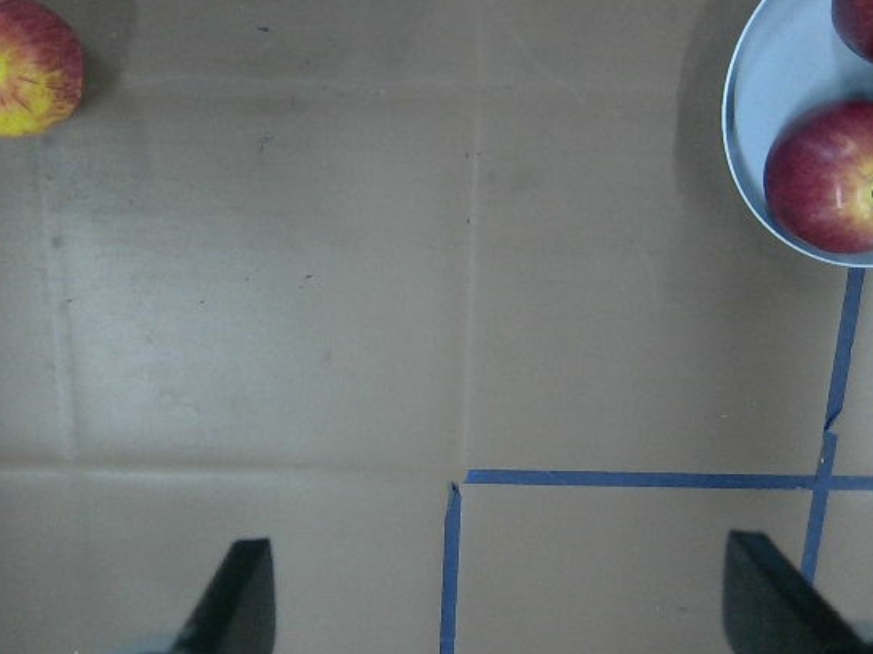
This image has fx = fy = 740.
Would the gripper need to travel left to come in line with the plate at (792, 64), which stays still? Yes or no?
No
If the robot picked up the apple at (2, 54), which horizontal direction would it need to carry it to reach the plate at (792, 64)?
right
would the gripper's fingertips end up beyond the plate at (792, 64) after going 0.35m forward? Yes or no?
Yes
